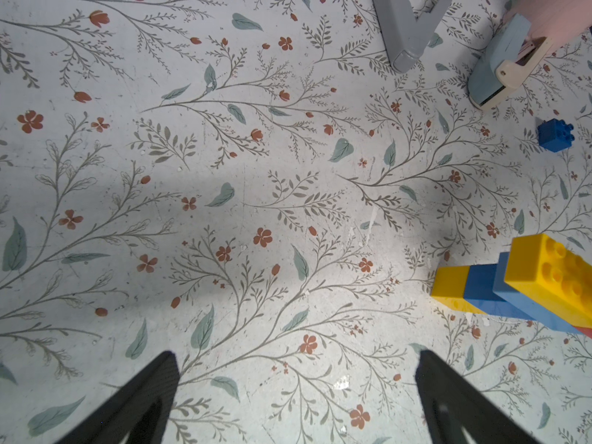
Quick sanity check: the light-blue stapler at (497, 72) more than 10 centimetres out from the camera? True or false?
True.
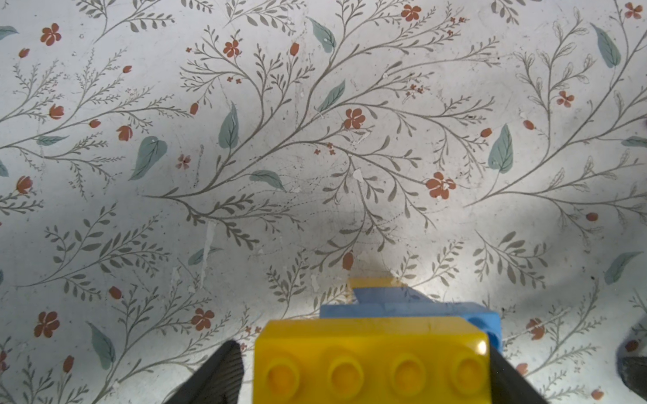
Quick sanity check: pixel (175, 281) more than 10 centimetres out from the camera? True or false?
True.
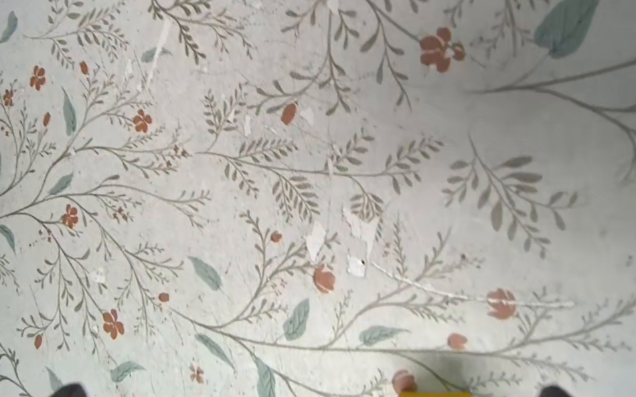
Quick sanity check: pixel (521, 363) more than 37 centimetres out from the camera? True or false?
False.
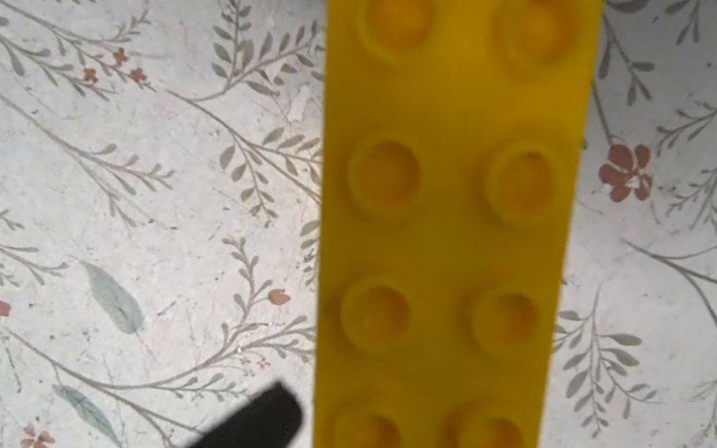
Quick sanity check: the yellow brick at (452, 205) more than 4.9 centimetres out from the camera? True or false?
True.
